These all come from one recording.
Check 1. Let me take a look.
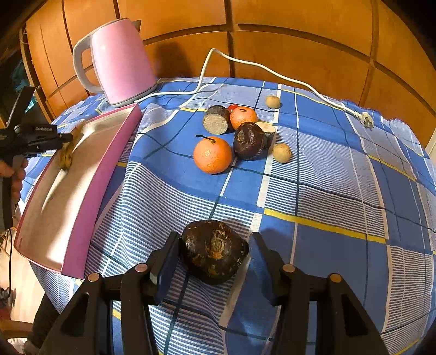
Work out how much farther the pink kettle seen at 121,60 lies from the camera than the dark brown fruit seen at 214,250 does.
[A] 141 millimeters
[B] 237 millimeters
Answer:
A
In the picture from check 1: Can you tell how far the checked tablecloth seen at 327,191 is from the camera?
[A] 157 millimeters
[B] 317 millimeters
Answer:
A
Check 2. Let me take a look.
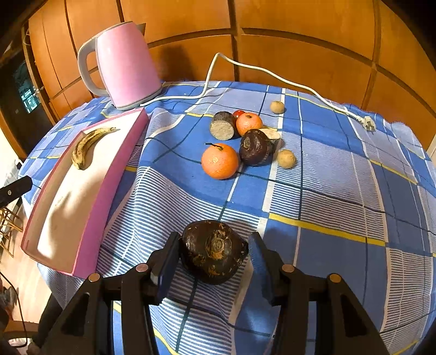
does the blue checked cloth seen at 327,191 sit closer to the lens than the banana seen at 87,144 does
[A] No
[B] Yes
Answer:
B
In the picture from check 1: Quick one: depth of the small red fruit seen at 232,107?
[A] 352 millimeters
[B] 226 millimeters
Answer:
B
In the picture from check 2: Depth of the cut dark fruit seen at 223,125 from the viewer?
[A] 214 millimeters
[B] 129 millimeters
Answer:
A
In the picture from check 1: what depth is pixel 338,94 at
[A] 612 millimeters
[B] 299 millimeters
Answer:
B
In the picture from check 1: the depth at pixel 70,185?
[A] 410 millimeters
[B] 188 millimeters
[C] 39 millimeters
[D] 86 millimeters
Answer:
B
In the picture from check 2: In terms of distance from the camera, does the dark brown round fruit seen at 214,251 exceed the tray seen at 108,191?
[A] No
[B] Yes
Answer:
A
